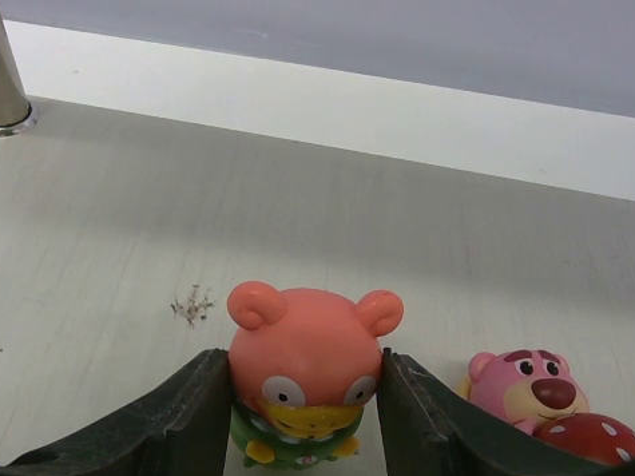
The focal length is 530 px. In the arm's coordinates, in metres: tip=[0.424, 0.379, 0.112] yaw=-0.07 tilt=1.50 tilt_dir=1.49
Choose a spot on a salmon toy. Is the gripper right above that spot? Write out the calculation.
Salmon toy: at (304, 354)
Going straight down, the gripper lands at: (298, 342)
Error right in the image ≈ 0.000 m
Error up in the image ≈ -0.013 m
Image right, in the arm's axes = (cos(yaw), sin(yaw)) = (cos(-0.07), sin(-0.07)) = (0.998, -0.070)
Image up, in the arm's axes = (-sin(yaw), cos(yaw)) = (0.070, 0.998)
Move = error right * image right + error up * image up = 0.000 * (0.998, -0.070) + (-0.013) * (0.070, 0.998) = (-0.001, -0.013) m
Target = tip + move = (0.424, 0.379) + (-0.001, -0.013) = (0.423, 0.366) m
Distance to move = sqrt((-0.001)^2 + (-0.013)^2) = 0.013 m
Lined up (within 0.02 m)? 0.013 < 0.02, so yes
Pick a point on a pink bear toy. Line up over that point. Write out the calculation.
Pink bear toy: at (527, 388)
Going straight down, the gripper lands at: (298, 342)
Error right in the image ≈ 0.070 m
Error up in the image ≈ -0.008 m
Image right, in the arm's axes = (cos(yaw), sin(yaw)) = (cos(-0.07), sin(-0.07)) = (0.998, -0.070)
Image up, in the arm's axes = (-sin(yaw), cos(yaw)) = (0.070, 0.998)
Move = error right * image right + error up * image up = 0.070 * (0.998, -0.070) + (-0.008) * (0.070, 0.998) = (0.069, -0.013) m
Target = tip + move = (0.424, 0.379) + (0.069, -0.013) = (0.493, 0.366) m
Distance to move = sqrt(0.069^2 + (-0.013)^2) = 0.070 m
Lined up already (within 0.02 m)? 0.070 >= 0.02, so no
